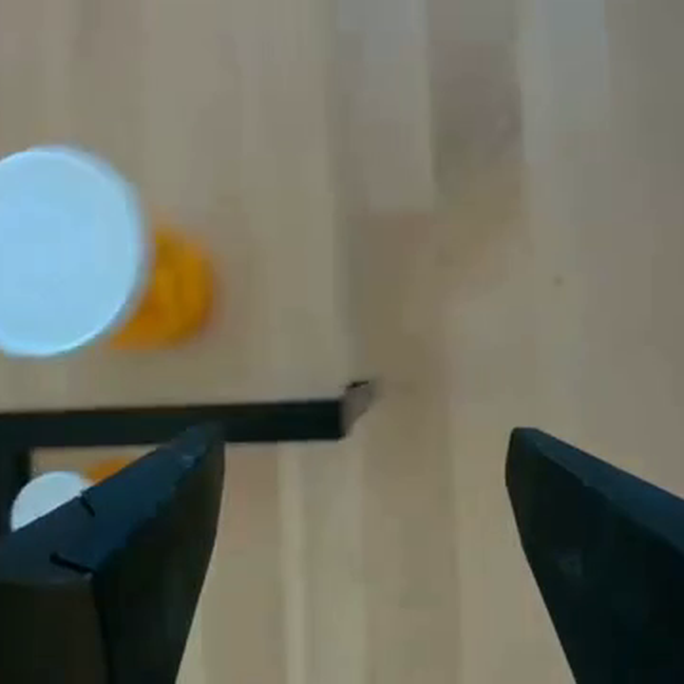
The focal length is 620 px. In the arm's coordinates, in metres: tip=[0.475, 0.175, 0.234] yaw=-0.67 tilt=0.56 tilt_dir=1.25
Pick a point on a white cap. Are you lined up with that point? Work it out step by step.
White cap: at (48, 234)
Spot straight below the gripper: (425, 456)
Gap right in the image ≈ -0.075 m
Gap up in the image ≈ 0.051 m
Image right, in the arm's axes = (cos(yaw), sin(yaw)) = (cos(-0.67), sin(-0.67)) = (0.784, -0.621)
Image up, in the arm's axes = (-sin(yaw), cos(yaw)) = (0.621, 0.784)
Move = gap right · image right + gap up · image up = -0.075 · (0.784, -0.621) + 0.051 · (0.621, 0.784) = (-0.027, 0.087) m
New position = tip + move = (0.475, 0.175) + (-0.027, 0.087) = (0.448, 0.262) m
Length of the move = √((-0.027)² + 0.087²) = 0.091 m
Lined up (within 0.02 m)? 0.091 ≥ 0.02, so no
